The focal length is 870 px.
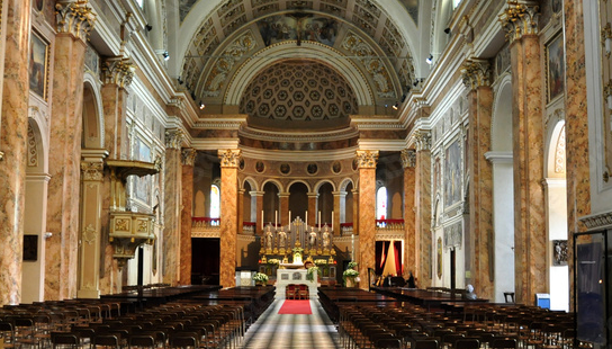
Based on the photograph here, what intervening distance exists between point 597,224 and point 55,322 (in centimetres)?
983

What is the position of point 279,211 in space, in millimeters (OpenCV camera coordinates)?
(-1521, 2079, 49844)

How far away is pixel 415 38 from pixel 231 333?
2287cm

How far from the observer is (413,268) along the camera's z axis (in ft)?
135

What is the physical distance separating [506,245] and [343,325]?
312 inches

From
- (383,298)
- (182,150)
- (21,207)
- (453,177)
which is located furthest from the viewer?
(182,150)

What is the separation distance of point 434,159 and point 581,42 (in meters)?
21.6

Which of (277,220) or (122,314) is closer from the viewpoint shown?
(122,314)

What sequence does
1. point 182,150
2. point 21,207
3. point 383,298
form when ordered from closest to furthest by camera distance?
point 21,207, point 383,298, point 182,150

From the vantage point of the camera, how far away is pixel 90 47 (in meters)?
24.4

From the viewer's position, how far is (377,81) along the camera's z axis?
4566 cm

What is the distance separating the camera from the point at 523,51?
20767mm

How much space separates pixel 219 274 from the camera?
150 ft

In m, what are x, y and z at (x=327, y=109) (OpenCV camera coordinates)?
(1.24, -3.68, 49.23)

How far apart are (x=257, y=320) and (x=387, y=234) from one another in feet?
70.0

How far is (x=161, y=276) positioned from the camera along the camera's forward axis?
125 ft

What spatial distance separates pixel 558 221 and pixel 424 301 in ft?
16.6

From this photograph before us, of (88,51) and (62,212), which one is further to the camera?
(88,51)

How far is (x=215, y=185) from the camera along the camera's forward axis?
50086 mm

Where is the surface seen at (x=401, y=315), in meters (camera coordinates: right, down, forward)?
(1.64, 2.43, 15.16)

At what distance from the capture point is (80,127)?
2172cm

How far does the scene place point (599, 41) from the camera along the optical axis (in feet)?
28.0

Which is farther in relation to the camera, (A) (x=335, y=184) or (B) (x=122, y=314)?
(A) (x=335, y=184)
